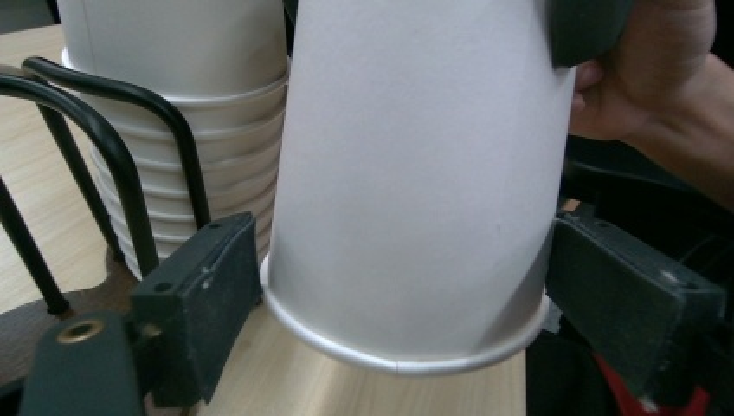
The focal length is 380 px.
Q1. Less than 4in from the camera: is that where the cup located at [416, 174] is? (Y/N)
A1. Y

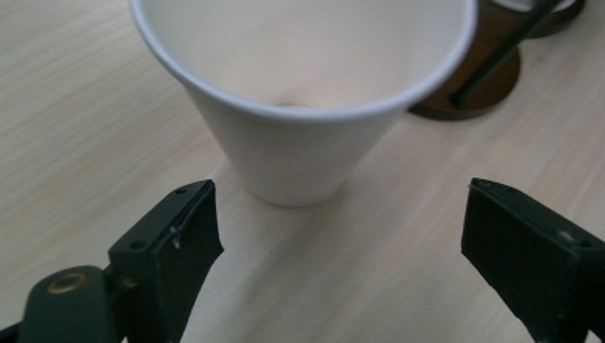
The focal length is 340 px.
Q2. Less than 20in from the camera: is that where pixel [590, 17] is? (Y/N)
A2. Y

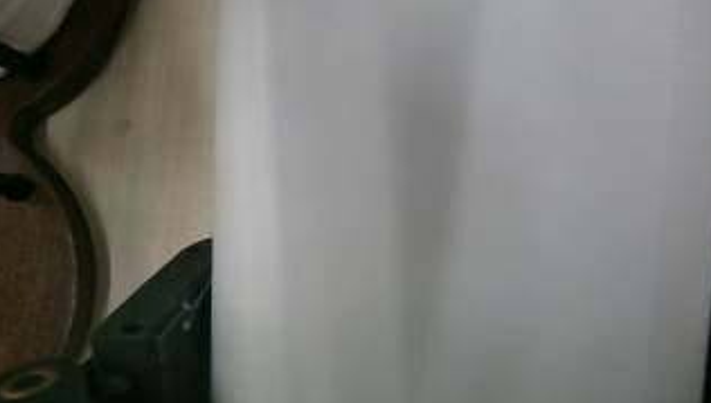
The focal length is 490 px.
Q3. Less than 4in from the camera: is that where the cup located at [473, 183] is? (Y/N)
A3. Y

